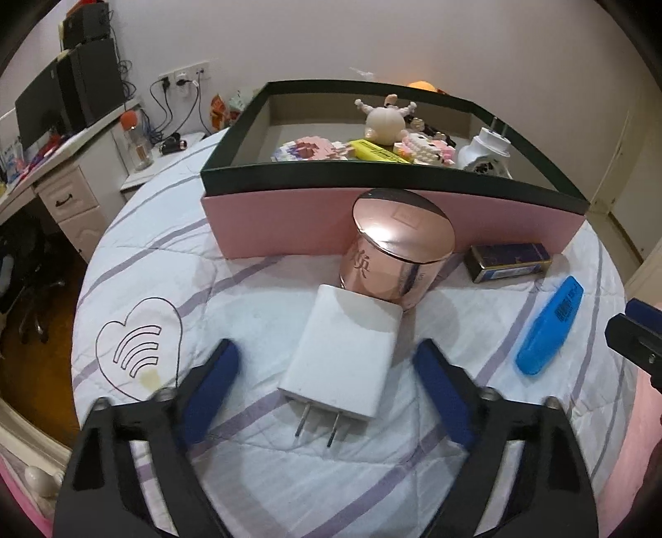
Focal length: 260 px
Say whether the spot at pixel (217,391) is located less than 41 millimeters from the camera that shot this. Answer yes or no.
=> No
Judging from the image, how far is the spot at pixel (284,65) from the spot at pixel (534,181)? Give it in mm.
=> 1067
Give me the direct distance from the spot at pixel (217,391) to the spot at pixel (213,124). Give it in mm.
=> 1149
